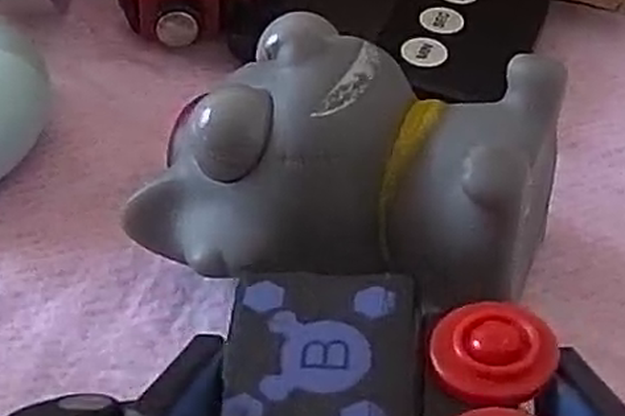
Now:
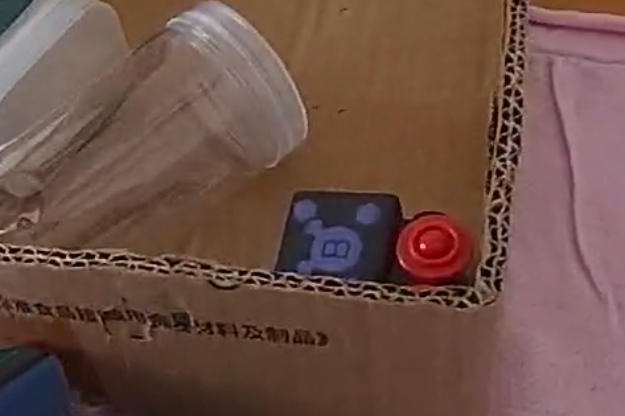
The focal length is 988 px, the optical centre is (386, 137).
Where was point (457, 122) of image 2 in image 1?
out of view
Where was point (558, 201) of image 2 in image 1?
out of view
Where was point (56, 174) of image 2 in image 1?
out of view
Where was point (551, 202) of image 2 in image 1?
out of view
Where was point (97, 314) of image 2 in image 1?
out of view
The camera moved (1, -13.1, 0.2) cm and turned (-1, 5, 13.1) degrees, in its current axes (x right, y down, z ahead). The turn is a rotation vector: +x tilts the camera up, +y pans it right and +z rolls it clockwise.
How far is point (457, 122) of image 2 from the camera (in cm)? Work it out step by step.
In image 1: out of view, so can't triangulate
Depth by eye ≈ 32.2 cm
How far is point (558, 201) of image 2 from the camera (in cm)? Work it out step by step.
In image 1: out of view, so can't triangulate
Depth by eye ≈ 31.9 cm
